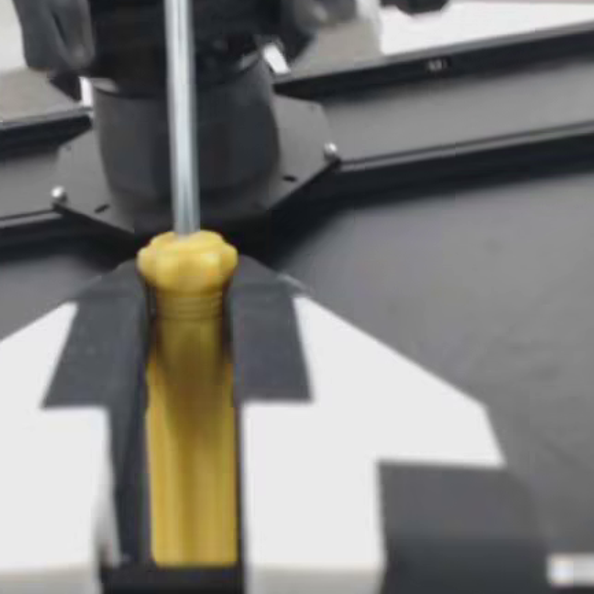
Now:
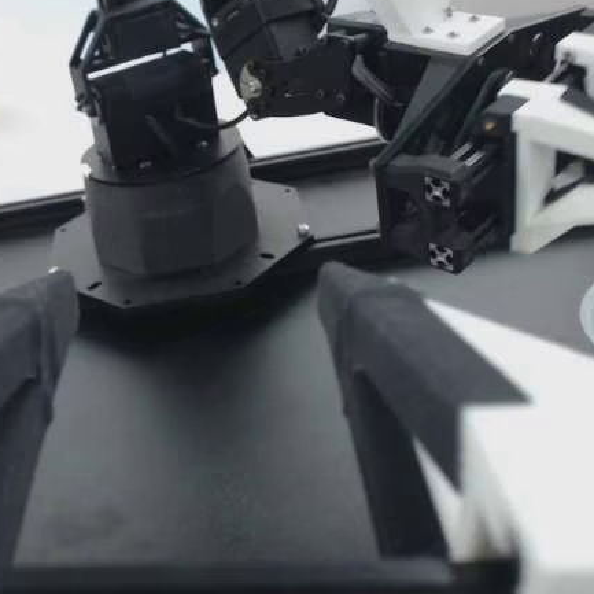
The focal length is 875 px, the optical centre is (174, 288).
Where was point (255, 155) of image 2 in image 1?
[276, 69]
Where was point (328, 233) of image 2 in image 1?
[358, 155]
